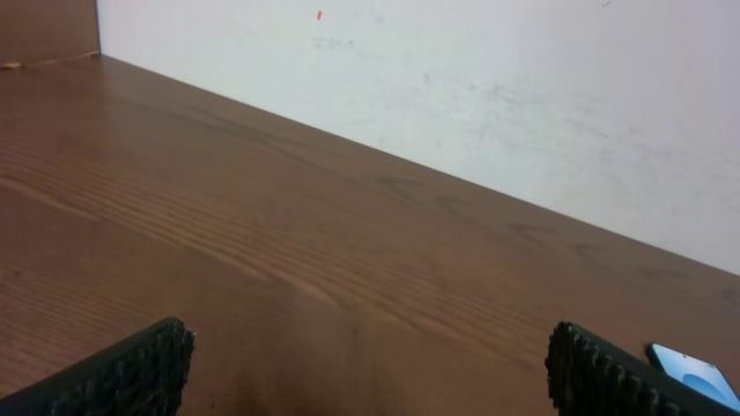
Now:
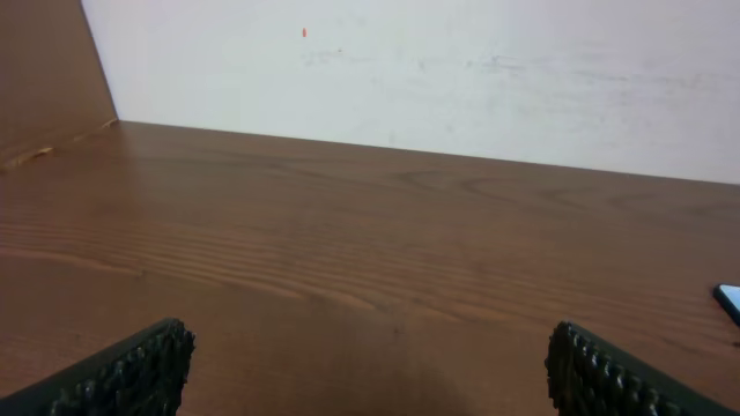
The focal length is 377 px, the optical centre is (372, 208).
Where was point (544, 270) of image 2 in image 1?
[503, 300]
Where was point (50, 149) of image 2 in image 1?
[18, 65]
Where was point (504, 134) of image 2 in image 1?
[489, 162]
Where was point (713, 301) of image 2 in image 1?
[645, 357]
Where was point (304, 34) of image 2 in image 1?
[319, 16]
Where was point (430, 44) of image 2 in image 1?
[440, 59]
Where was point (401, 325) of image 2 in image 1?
[361, 326]
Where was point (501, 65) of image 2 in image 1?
[501, 96]
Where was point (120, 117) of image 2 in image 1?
[103, 51]
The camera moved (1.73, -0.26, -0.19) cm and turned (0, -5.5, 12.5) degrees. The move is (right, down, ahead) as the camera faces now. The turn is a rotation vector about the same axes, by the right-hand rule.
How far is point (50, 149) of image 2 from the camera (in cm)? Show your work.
Same point in image 1: (18, 65)
Lens distortion: small
With the camera's turn undone = (18, 65) rotated by (0, 5.5, -12.5) degrees = (61, 146)
Shift in x = 61 - 50 = 11 px
Pixels from centre = 61 - 372 = -311 px
Depth = (focal length * move right - pixels from centre * move ahead) / shift = (377 * 1.73 - (-311) * (-0.19)) / 11 = (652.21 - 59.09) / 11 = 593.12 / 11 = 53.9 cm
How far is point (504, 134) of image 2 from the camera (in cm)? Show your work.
Same point in image 1: (489, 162)
Lens distortion: small
With the camera's turn undone = (489, 162) rotated by (0, 5.5, -12.5) degrees = (516, 131)
Shift in x = 516 - 504 = 12 px
Pixels from centre = 516 - 372 = 144 px
Depth = (focal length * move right - pixels from centre * move ahead) / shift = (377 * 1.73 - 144 * (-0.19)) / 12 = (652.21 - (-27.36)) / 12 = 679.57 / 12 = 56.6 cm
